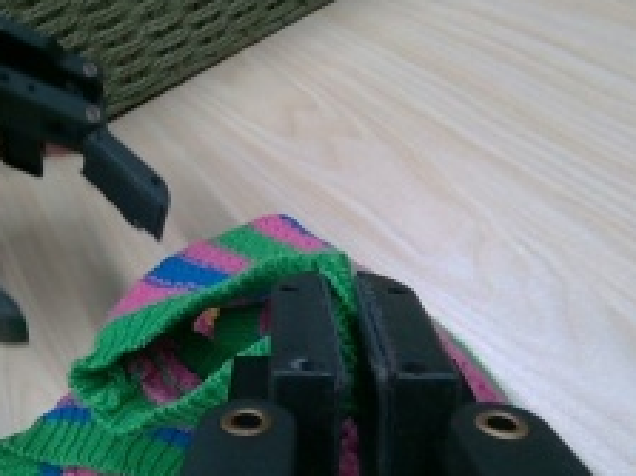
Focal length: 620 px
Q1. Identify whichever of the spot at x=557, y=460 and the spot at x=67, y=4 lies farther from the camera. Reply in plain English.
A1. The farther one is the spot at x=67, y=4.

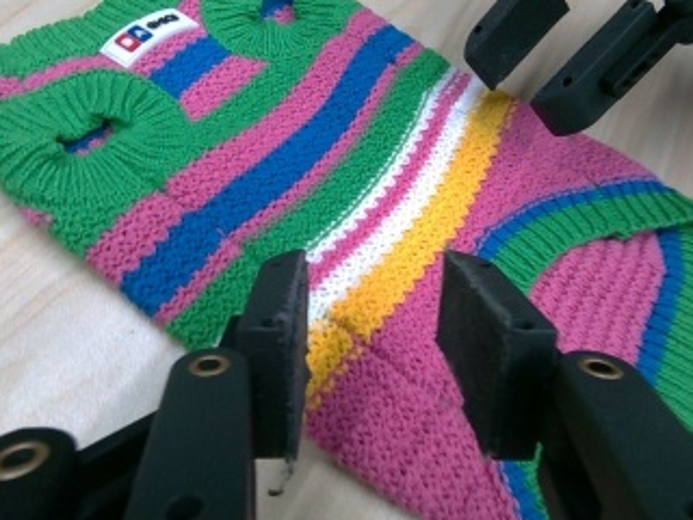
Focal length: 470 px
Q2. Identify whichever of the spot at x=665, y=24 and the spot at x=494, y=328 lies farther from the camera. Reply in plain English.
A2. The farther one is the spot at x=665, y=24.

